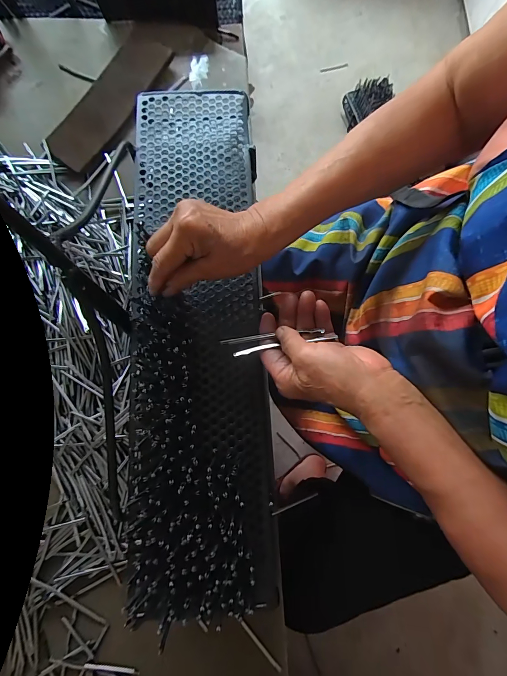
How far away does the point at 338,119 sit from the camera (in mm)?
1108

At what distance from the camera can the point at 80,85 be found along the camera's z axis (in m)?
0.535

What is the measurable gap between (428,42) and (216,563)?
1611mm

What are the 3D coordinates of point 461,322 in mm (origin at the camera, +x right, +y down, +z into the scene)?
(164, -12, 257)

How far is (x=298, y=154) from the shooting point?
3.557 feet

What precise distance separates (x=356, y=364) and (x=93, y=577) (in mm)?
418

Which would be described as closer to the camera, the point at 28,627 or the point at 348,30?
the point at 28,627

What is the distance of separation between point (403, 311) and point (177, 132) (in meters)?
0.358

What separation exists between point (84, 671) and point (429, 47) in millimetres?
1777

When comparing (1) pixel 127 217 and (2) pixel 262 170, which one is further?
(2) pixel 262 170

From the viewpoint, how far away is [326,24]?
1.177 metres

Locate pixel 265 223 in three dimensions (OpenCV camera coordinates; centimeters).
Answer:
(1.2, -10.7, 30.4)

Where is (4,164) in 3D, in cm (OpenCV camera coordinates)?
(-38.0, -26.6, 49.7)

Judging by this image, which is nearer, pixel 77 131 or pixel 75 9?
pixel 77 131

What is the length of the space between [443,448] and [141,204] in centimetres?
40.0

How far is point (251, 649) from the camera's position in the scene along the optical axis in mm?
394

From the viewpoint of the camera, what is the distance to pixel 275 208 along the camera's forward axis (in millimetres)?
308

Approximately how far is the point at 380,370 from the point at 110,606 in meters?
0.437

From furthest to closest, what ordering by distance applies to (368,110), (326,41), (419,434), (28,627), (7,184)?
(326,41), (368,110), (7,184), (28,627), (419,434)

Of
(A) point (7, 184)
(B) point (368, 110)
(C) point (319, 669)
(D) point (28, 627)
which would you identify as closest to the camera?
(D) point (28, 627)

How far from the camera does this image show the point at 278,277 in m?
0.485

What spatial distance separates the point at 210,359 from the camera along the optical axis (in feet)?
1.174

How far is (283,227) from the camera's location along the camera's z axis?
305 mm
